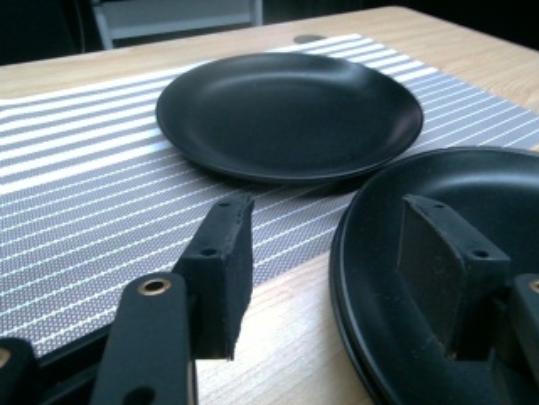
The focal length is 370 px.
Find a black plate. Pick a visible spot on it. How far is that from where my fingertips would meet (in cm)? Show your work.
Where the fingertips would meet: at (323, 227), depth ≈ 11.4 cm
Black plate: at (275, 117), depth ≈ 31.3 cm
Ahead = object depth − fingertip depth = 31.3 − 11.4 = 19.9 cm
Right of the fingertips ≈ -2.4 cm
Down from the fingertips ≈ -8.1 cm
Straight-line distance = √(ahead² + right² + down²) = √(19.9² + (-2.4)² + (-8.1)²) = 21.6 cm
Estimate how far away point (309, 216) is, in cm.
23.5
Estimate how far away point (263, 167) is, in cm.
24.8
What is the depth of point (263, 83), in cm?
35.6
